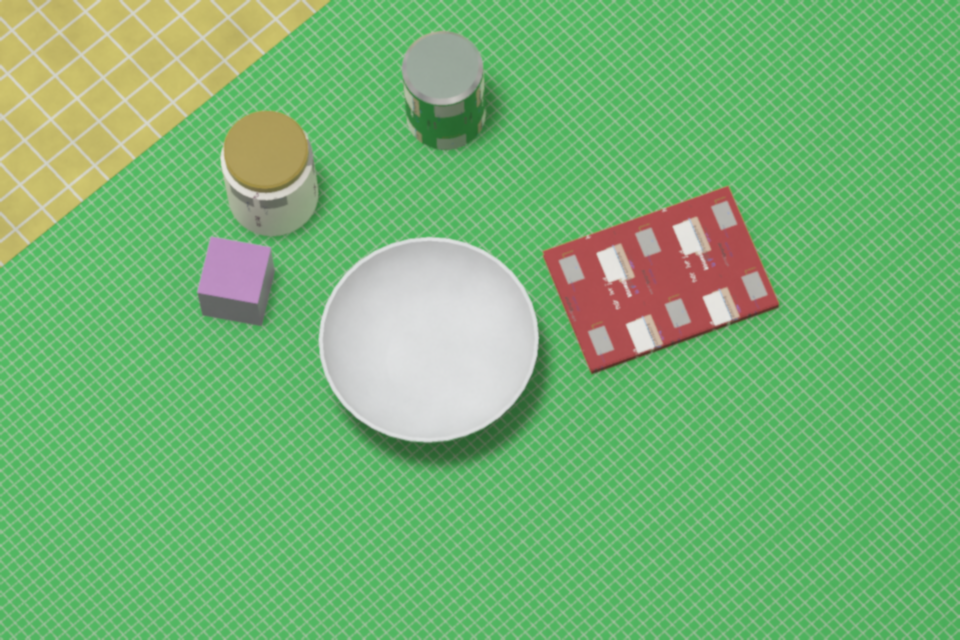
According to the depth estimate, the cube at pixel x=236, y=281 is 3.92 metres from the camera.
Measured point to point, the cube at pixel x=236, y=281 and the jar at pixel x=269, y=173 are 0.10 metres apart.
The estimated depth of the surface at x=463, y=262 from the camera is 3.95 metres.
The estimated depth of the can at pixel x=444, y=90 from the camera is 3.93 metres.
